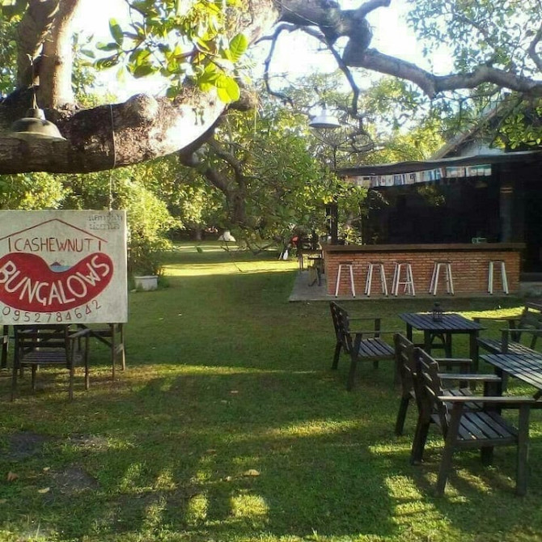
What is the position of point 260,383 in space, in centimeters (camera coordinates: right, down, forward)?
(-12, 128, 677)

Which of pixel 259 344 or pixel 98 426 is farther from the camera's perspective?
pixel 259 344

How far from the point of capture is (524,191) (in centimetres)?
1642

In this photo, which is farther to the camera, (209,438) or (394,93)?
(394,93)

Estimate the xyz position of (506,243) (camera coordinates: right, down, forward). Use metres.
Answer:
(5.41, -0.62, 13.62)

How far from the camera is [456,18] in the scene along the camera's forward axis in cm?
1130

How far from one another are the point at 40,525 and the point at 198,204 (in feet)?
65.3

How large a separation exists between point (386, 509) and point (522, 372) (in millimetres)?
1556

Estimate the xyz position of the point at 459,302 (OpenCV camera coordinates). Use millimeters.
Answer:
(4074, 672, 12805)

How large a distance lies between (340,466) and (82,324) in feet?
13.4

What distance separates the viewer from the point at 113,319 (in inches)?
249

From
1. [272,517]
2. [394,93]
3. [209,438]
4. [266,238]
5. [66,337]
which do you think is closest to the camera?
[272,517]

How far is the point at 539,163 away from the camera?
1517 cm

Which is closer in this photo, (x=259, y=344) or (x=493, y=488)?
(x=493, y=488)

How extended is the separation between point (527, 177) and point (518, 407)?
13.7 metres

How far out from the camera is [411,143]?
2645cm

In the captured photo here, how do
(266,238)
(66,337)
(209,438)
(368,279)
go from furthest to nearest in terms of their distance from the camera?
(368,279), (266,238), (66,337), (209,438)

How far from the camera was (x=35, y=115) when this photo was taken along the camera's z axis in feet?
11.4

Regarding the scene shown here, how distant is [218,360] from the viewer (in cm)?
804

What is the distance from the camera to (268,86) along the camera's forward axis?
1040 centimetres

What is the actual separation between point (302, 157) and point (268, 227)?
106 centimetres

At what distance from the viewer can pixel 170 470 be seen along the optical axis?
14.1 ft

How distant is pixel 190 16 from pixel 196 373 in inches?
177
